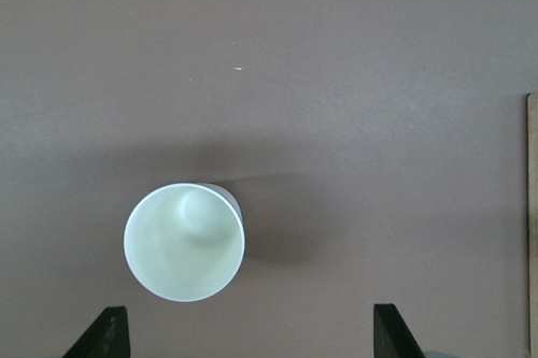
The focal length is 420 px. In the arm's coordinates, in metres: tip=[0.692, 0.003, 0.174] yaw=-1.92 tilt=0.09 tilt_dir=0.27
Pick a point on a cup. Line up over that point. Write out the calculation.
Cup: pixel (183, 230)
Where the gripper would land: (273, 223)
Error right in the picture ≈ -0.074 m
Error up in the picture ≈ -0.005 m
Picture right, in the arm's axes = (cos(yaw), sin(yaw)) = (cos(-1.92), sin(-1.92)) = (-0.342, -0.940)
Picture up, in the arm's axes = (-sin(yaw), cos(yaw)) = (0.940, -0.342)
Move = error right × picture right + error up × picture up = -0.074 × (-0.342, -0.940) + (-0.005) × (0.940, -0.342) = (0.021, 0.071) m
New position = tip + move = (0.692, 0.003) + (0.021, 0.071) = (0.713, 0.074) m
Length of the move = √(0.021² + 0.071²) = 0.074 m
Lined up before moving (within 0.02 m)? 0.074 ≥ 0.02, so no
